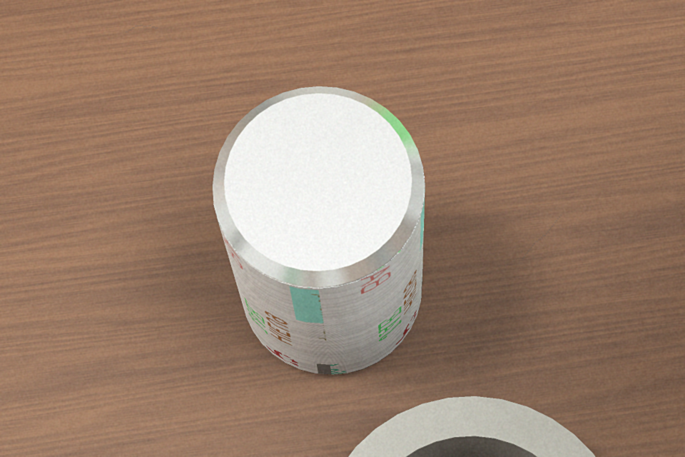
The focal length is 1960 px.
1. Camera-to-can at x=323, y=227 range? Measure in centimeters. Roughly is fine. Tell me briefly.
About 60 centimeters.
2. Which has the lower depth value, the point at x=371, y=235 or the point at x=492, y=183? Tell me briefly.
That would be the point at x=371, y=235.
3. I need to know which is nearer the camera, the point at x=255, y=116 or the point at x=353, y=83. Tell me briefly.
Should be the point at x=255, y=116.
4. Distance of the point at x=400, y=438 from the lens? Measure in centimeters. Roughly is fine. Tell me briefly.
I'd estimate 65 centimeters.
5. Estimate the camera's range to the point at x=253, y=114. Measure in centimeters. Roughly is fine. Tell me briefly.
About 61 centimeters.
